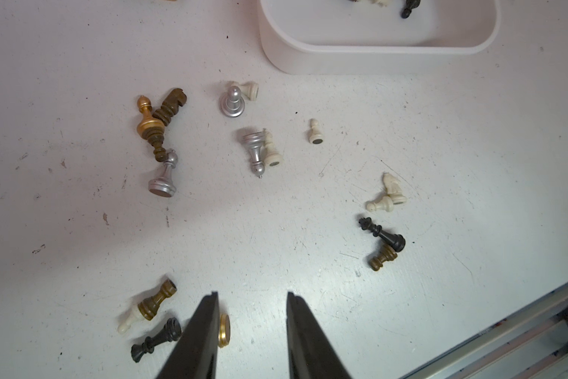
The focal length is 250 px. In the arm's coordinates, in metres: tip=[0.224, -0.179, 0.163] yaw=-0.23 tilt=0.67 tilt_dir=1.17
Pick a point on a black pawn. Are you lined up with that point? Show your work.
Black pawn: pixel (410, 5)
Going straight down, the gripper lands at: (228, 255)
Gap right in the picture ~ 0.212 m
Gap up in the picture ~ 0.268 m
Picture right, in the arm's axes = (cos(yaw), sin(yaw)) = (cos(-0.23), sin(-0.23)) = (0.974, -0.228)
Picture up, in the arm's axes = (-sin(yaw), cos(yaw)) = (0.228, 0.974)
Move = gap right * picture right + gap up * picture up = 0.212 * (0.974, -0.228) + 0.268 * (0.228, 0.974) = (0.268, 0.213) m
Goal = tip + move = (0.224, -0.179) + (0.268, 0.213) = (0.492, 0.034) m
Distance to move = sqrt(0.268**2 + 0.213**2) = 0.342 m
Lined up (within 0.02 m)? 0.342 >= 0.02, so no
